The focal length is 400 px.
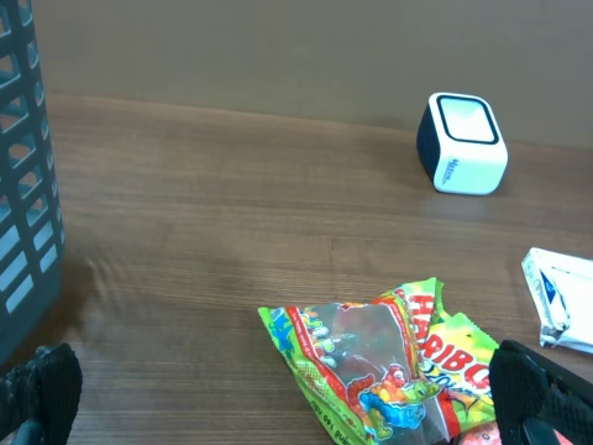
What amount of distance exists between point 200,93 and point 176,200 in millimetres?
242

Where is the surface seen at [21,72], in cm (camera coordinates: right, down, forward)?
(-15.0, -8.2, 21.4)

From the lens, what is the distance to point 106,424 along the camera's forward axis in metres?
0.251

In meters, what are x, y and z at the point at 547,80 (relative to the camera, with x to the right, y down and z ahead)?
(0.377, -0.212, 0.605)

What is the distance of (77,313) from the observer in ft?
1.019

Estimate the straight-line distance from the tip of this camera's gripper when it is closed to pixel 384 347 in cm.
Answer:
19.8

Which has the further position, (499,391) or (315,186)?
(315,186)

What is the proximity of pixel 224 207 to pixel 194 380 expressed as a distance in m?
0.200

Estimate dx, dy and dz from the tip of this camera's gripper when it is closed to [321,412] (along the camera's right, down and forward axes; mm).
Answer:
(19, 86, 158)

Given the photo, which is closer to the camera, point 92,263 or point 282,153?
point 92,263

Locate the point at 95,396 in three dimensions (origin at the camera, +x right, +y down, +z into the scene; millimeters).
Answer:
(-135, 116, 264)

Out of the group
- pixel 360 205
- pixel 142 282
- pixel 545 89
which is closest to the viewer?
pixel 142 282

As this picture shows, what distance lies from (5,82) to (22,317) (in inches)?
6.12

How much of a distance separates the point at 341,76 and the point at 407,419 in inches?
19.11

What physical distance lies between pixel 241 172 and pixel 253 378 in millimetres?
269

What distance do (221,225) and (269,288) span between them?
0.095m

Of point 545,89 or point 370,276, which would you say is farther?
point 545,89

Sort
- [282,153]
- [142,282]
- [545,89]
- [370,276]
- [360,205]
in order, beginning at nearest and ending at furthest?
[142,282], [370,276], [360,205], [282,153], [545,89]

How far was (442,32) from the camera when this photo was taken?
0.557 meters

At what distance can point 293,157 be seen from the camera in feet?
1.755

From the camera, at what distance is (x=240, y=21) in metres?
0.542

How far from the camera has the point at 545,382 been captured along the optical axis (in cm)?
7.6

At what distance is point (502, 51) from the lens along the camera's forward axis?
575 millimetres

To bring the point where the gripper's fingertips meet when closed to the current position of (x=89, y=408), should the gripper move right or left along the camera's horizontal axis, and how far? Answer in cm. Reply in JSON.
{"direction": "left", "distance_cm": 13.2}

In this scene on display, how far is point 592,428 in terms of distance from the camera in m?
0.065

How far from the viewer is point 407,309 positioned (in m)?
0.319

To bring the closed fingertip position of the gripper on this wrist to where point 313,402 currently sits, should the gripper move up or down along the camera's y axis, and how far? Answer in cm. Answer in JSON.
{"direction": "down", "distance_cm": 8.2}
